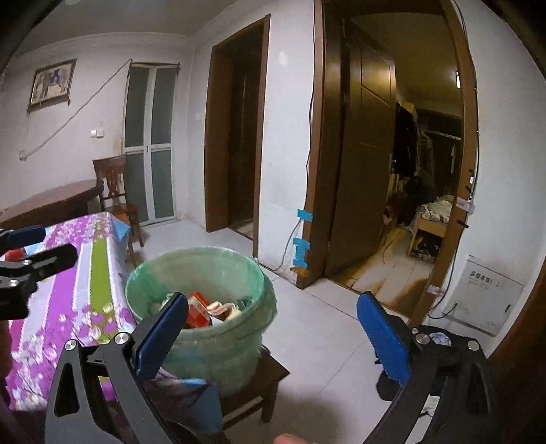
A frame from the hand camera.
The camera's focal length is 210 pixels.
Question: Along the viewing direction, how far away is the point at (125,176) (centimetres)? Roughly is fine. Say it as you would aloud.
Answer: two hundred six centimetres

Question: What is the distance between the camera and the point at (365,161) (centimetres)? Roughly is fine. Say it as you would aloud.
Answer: one hundred fifty-four centimetres

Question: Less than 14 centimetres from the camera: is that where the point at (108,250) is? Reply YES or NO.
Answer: NO

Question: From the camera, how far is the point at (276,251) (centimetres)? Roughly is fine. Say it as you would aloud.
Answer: one hundred sixty-two centimetres

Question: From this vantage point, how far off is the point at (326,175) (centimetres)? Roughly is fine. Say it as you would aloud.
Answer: one hundred thirty centimetres

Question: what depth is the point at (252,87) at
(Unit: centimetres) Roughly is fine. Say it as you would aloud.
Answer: two hundred thirty centimetres

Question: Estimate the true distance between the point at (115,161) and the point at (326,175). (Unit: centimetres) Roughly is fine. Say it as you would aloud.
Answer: two hundred sixteen centimetres

